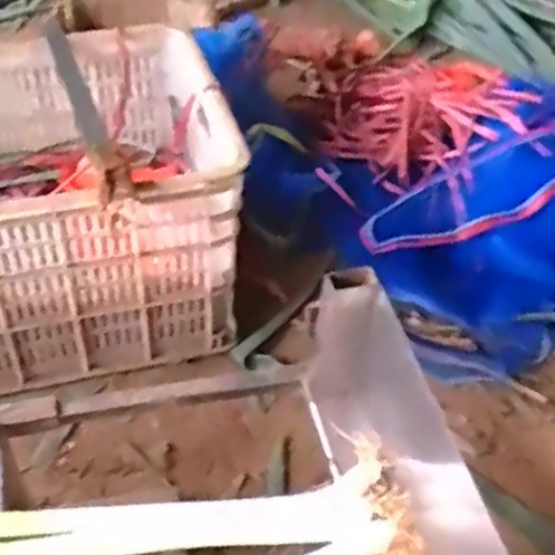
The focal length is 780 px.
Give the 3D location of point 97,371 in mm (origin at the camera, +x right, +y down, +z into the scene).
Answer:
(-234, 123, 993)

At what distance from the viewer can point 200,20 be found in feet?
4.649

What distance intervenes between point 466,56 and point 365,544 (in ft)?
3.985

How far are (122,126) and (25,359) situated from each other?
365 millimetres

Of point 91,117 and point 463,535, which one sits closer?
point 463,535

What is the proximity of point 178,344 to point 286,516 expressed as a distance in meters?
0.384

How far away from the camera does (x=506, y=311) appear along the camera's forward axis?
1.164 metres

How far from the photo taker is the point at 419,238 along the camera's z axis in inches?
44.75

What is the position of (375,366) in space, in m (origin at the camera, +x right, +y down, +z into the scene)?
(0.086, 0.079, 0.688)

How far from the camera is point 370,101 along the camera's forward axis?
4.536 feet

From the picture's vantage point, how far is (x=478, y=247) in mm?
1144

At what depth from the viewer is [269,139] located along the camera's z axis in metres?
1.306

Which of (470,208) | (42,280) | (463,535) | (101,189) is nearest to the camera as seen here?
(463,535)

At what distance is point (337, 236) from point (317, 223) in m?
0.037

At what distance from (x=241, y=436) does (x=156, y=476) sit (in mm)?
131

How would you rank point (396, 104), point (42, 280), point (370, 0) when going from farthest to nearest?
point (370, 0) → point (396, 104) → point (42, 280)

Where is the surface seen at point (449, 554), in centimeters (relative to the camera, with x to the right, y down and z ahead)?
(13.6, 21.9, 61.4)

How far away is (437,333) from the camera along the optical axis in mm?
1085

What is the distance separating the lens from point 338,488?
680mm

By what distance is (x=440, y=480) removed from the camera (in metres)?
0.649

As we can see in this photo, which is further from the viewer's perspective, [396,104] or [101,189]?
[396,104]

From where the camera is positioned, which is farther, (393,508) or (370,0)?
(370,0)

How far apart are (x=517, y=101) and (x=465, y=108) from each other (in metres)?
0.091
